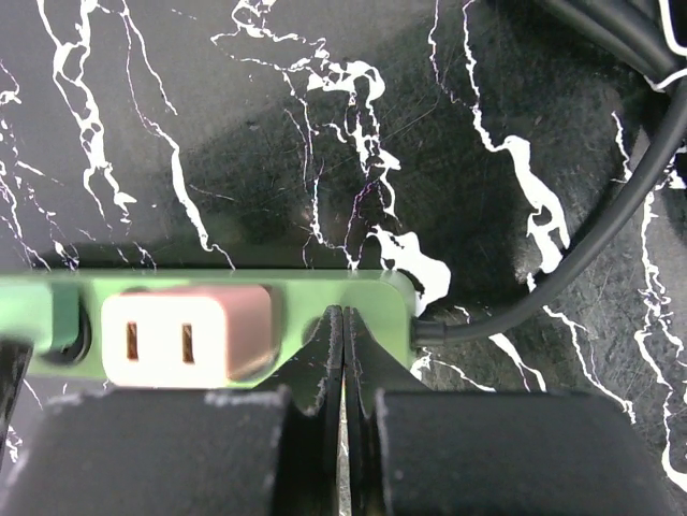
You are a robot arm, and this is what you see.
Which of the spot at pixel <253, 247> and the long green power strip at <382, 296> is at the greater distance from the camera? the spot at pixel <253, 247>
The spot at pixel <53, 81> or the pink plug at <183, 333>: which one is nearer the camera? the pink plug at <183, 333>
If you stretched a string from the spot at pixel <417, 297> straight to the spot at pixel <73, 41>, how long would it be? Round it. 20cm
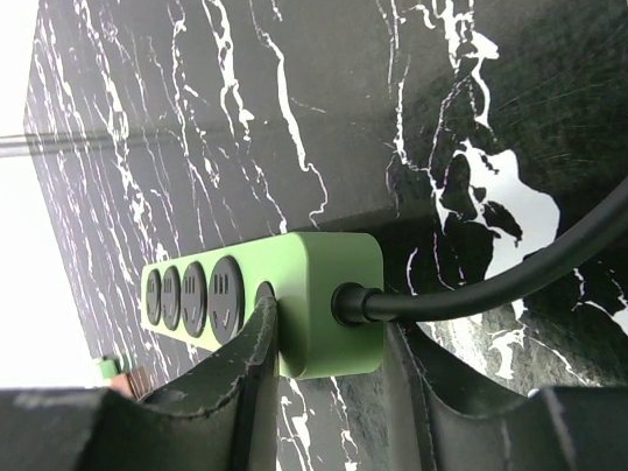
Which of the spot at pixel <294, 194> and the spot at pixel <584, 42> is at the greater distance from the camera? the spot at pixel <294, 194>
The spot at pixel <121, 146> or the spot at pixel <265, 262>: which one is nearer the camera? the spot at pixel <265, 262>
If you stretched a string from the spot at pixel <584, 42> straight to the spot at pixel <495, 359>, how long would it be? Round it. 10cm
